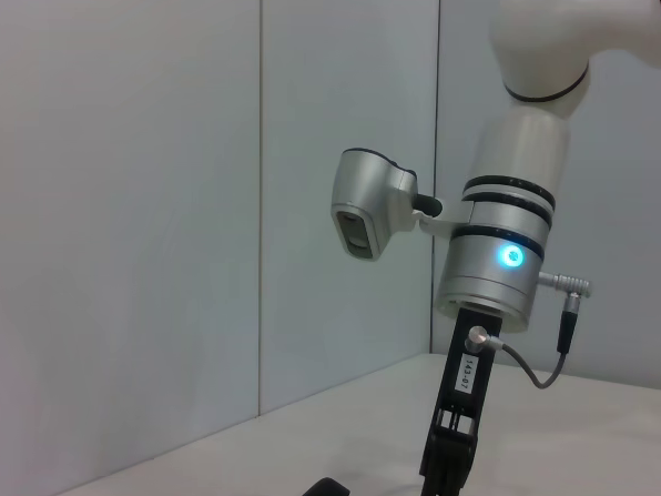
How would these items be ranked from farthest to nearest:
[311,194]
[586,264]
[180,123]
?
[586,264] → [311,194] → [180,123]

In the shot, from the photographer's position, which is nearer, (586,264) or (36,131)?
(36,131)

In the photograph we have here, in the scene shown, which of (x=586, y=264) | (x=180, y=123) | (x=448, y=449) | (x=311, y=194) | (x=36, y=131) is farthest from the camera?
(x=586, y=264)

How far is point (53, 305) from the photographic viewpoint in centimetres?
49.2

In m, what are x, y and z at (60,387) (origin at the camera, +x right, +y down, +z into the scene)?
(-0.201, 0.104, 0.502)

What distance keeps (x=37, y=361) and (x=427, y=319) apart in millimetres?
627

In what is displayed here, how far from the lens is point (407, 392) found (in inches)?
31.63

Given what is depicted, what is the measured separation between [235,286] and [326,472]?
19.2cm

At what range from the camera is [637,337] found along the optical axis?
0.86 metres

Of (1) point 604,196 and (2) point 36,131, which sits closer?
(2) point 36,131

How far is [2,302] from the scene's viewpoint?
461 millimetres

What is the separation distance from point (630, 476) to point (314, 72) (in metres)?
0.49

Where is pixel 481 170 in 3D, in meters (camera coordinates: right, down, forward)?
(0.096, -0.050, 0.434)

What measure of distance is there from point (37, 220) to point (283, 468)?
28.3 centimetres

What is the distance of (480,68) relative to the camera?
3.155ft

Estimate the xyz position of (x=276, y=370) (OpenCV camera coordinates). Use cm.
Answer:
(-5.7, 12.9, 71.3)

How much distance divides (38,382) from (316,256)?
0.34 meters

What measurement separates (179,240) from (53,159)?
135 mm

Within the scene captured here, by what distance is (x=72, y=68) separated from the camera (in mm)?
490

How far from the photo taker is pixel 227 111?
625 millimetres

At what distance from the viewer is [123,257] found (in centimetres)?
53.9

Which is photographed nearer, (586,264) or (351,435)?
(351,435)

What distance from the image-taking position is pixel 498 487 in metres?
0.55
